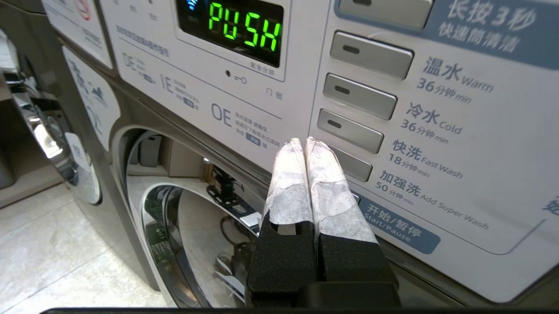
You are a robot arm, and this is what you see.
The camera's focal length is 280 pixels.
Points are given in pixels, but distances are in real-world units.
- Distance of pixel <408, 197> relative to pixel <64, 255>? Answer in a sentence.
- Measured in 3D, the distance from pixel <64, 255> to pixel <408, 197> is 130.0 cm.
- Who is nearer to the camera, pixel <27, 254> or the grey button near <356, 165>? Answer in a sentence.
- Between pixel <27, 254> and the grey button near <356, 165>, the one that comes first in depth is the grey button near <356, 165>.
- Where in the image can you see the panel display?
- <242, 25>
